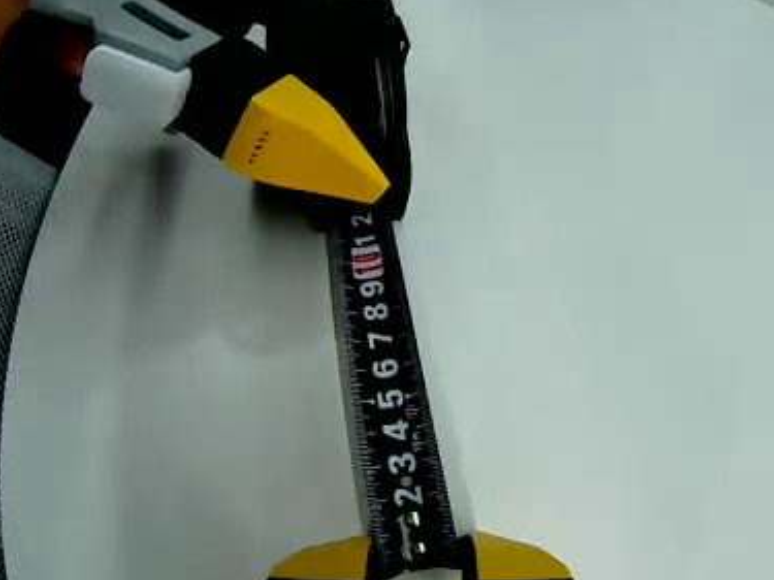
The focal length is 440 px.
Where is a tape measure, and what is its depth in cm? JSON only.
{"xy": [391, 432], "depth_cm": 11.4}
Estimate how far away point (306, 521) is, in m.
0.124
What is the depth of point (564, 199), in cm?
16.7
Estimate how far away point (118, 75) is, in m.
0.092
